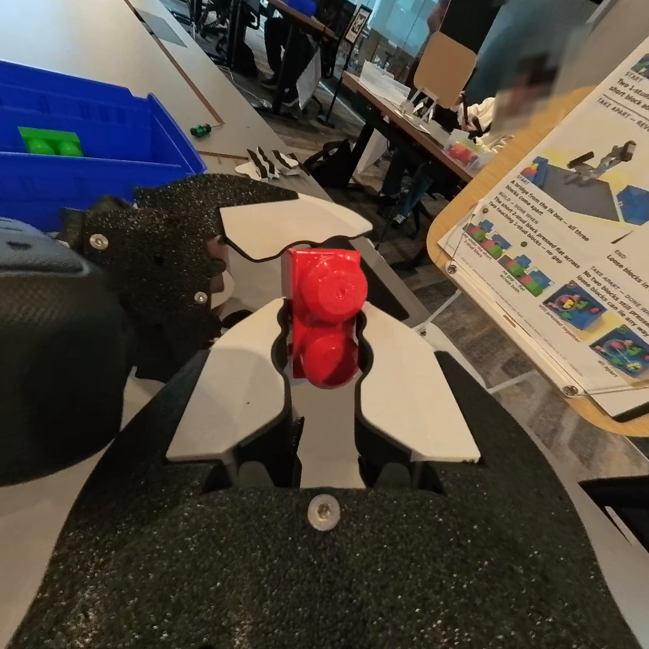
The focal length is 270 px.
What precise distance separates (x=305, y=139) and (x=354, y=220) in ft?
10.866

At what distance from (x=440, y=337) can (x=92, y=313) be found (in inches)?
22.15

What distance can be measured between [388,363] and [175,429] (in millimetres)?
62

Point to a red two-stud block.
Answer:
(325,316)

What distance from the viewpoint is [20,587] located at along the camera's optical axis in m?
0.185

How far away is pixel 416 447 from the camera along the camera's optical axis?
0.063 m

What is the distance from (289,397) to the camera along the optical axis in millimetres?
75

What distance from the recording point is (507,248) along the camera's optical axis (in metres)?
0.341

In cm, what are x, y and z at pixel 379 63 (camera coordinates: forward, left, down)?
(391.6, -78.5, -375.6)

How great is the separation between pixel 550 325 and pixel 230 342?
374 millimetres

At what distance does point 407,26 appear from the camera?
11.595 ft

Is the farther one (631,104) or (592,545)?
(592,545)

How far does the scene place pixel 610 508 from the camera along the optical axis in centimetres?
72.4

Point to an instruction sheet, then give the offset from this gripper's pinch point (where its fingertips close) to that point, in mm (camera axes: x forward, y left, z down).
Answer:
[526,245], offset (186, -245, -85)

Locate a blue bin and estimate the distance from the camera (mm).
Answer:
[88,161], 303 mm

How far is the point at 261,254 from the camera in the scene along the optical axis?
140 mm

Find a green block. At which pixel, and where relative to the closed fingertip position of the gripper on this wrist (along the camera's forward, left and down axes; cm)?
(51,145), offset (26.0, 40.4, -25.4)

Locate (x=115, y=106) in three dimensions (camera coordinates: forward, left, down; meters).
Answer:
(0.431, 0.331, -0.344)

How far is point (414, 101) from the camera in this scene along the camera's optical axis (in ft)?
5.754

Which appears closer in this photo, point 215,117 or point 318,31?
point 215,117

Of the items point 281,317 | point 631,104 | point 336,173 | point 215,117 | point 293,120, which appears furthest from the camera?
point 293,120
